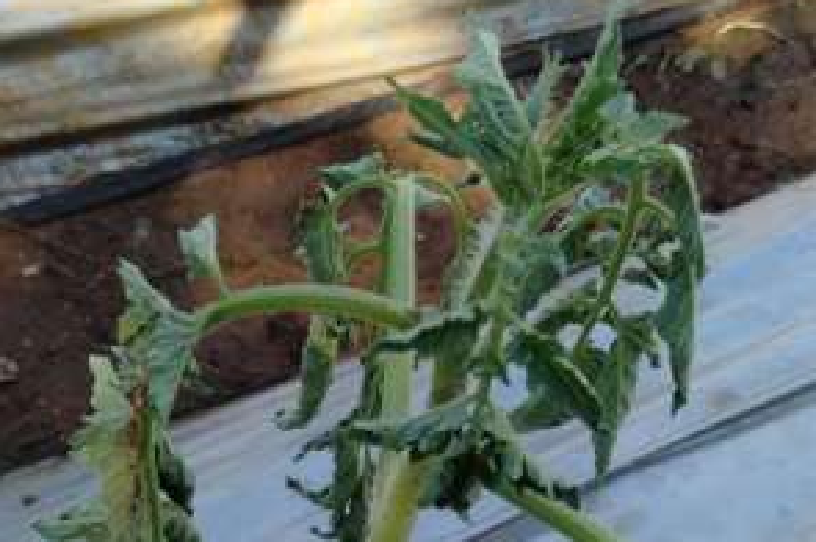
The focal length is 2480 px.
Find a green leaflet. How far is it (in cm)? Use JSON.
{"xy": [139, 488], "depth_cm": 59.5}
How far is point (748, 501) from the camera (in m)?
0.94
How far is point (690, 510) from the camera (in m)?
0.94
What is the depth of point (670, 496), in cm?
94.3
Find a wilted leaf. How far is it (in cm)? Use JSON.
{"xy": [679, 327], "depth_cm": 60.4}
